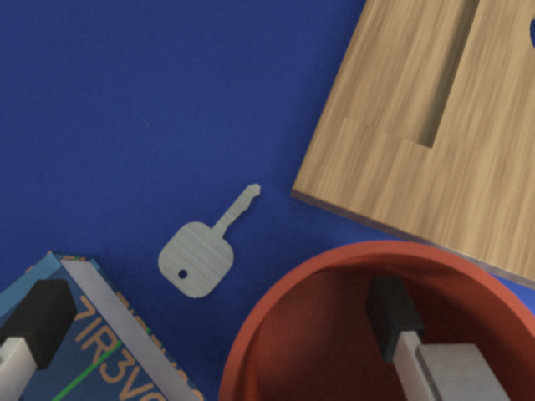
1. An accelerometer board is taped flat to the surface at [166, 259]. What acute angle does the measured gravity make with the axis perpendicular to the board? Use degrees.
0
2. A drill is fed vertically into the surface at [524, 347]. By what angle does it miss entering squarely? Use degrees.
89
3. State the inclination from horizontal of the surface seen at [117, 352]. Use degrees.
0
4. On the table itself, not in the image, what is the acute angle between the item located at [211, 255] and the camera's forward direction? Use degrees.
42
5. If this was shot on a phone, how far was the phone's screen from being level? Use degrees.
12
